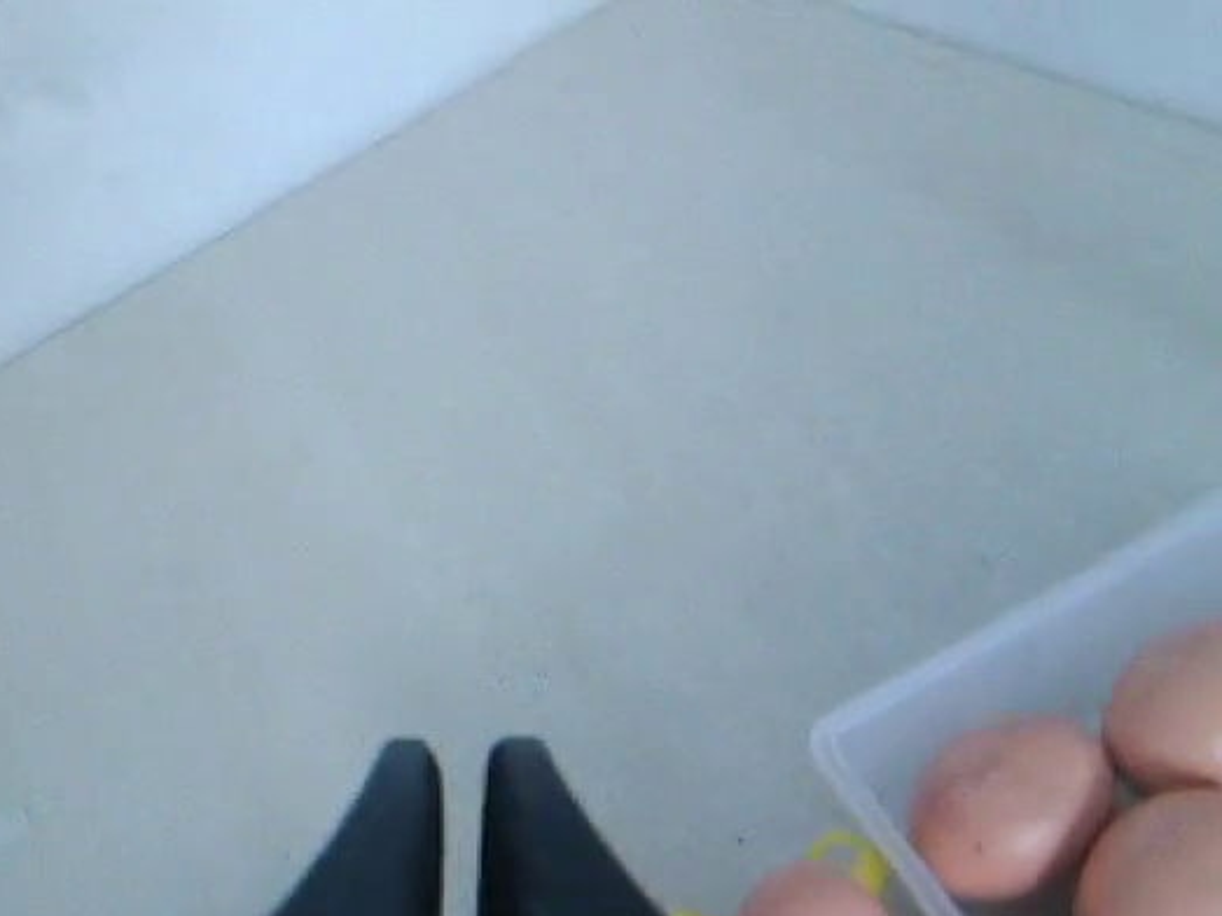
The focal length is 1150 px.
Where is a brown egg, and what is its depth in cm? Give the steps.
Pixel: (1015, 800)
Edge pixels: (987, 730), (1040, 887)
Size in the image = √((1040 − 987)² + (887 − 730)²) = 166 px
Actual size ≈ 4.2 cm
Distance = focal length × actual size ÷ size in the image = 1150 × 4.2 ÷ 166 = 29.1 cm
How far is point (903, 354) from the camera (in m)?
0.500
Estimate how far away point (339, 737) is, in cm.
45.9
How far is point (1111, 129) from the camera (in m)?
0.556
